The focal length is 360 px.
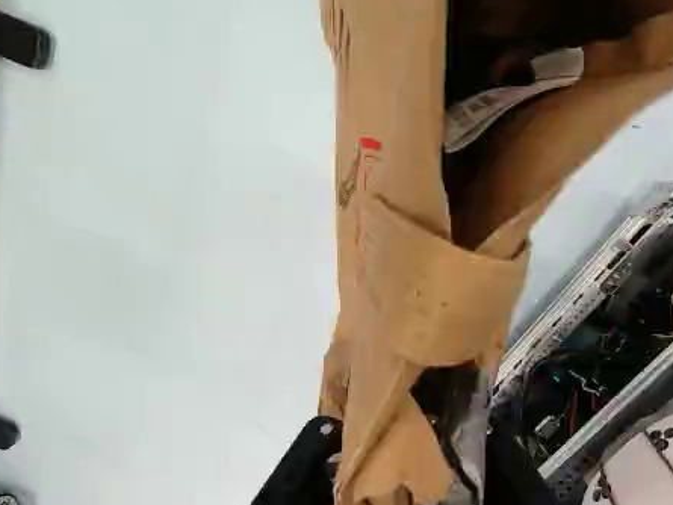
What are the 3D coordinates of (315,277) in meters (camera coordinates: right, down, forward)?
(-0.037, 0.049, 0.705)

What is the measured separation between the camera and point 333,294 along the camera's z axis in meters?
0.704

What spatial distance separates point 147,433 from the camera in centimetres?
89.1

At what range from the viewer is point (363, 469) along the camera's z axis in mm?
93

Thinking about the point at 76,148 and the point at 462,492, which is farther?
the point at 76,148

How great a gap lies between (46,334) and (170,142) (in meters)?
0.527

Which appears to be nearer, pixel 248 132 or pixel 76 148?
pixel 248 132

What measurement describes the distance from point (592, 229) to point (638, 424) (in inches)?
14.63

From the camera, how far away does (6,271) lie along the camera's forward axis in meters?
0.862

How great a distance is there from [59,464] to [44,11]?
0.990 metres

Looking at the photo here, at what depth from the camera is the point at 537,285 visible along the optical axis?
60.9 centimetres

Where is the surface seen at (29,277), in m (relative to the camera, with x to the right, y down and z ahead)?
(-0.619, 0.055, 0.852)

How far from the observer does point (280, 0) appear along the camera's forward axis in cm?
61.0

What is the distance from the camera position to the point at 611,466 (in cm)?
27.4

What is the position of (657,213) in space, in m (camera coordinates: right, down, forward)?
(0.475, -0.061, 0.463)

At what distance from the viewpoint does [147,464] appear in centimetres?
91.6

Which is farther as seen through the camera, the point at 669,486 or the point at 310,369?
the point at 310,369

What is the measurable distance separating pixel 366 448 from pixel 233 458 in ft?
2.971

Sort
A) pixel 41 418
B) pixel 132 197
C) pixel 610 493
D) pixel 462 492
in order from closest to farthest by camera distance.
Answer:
pixel 462 492 → pixel 610 493 → pixel 132 197 → pixel 41 418

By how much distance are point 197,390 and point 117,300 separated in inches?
9.70

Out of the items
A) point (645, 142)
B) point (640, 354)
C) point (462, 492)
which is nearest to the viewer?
point (462, 492)

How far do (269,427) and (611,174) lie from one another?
2.757 feet

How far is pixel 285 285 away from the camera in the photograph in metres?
0.723
